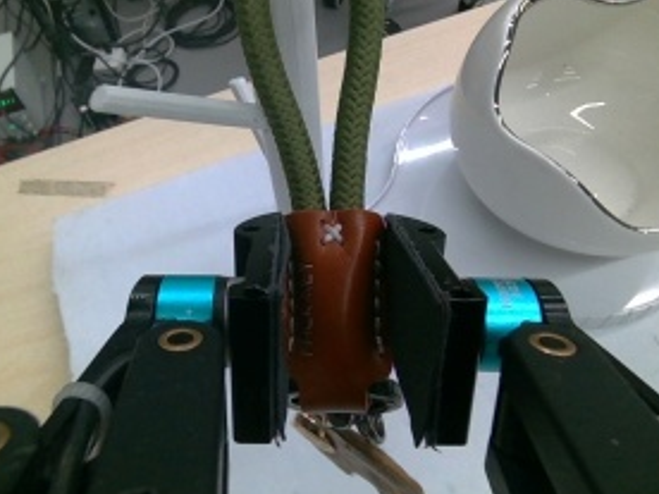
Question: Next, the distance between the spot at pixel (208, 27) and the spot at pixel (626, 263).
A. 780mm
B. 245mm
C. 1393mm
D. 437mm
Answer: C.

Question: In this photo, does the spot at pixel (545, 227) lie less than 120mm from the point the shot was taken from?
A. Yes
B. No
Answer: B.

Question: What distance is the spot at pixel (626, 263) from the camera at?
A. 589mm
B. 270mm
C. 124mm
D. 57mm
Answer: B.

